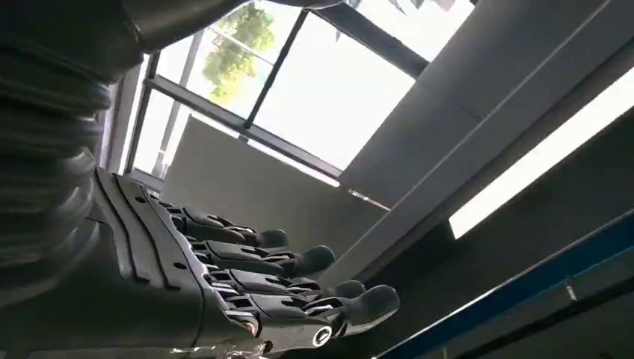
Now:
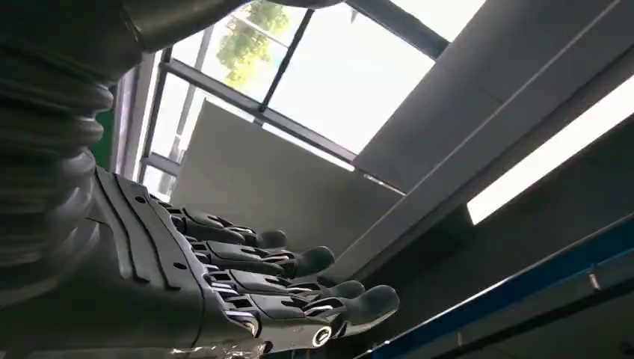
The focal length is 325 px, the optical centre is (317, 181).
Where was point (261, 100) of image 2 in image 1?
[246, 117]
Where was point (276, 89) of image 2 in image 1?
[261, 106]
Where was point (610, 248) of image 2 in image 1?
[585, 260]
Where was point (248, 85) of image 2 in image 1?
[233, 101]
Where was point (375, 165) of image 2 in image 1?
[361, 180]
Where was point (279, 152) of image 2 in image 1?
[264, 167]
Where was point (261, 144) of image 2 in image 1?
[246, 160]
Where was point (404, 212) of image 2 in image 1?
[391, 225]
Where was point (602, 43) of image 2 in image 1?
[570, 64]
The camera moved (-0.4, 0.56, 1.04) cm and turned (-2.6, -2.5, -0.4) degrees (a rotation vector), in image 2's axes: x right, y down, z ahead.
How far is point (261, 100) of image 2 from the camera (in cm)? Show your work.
Same point in image 1: (246, 117)
Lens distortion: small
With the camera's turn undone = (246, 117) rotated by (2.6, 2.5, 0.4) degrees = (261, 102)
Parallax in y = 102 - 100 = 2 px, too small to triangulate
Estimated depth ≈ 289.0 cm
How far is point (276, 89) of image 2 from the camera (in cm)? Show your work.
Same point in image 1: (261, 106)
Lens distortion: small
With the camera's turn undone = (261, 106) rotated by (2.6, 2.5, 0.4) degrees = (276, 90)
Parallax in y = 90 - 89 = 1 px, too small to triangulate
Estimated depth ≈ 278.2 cm
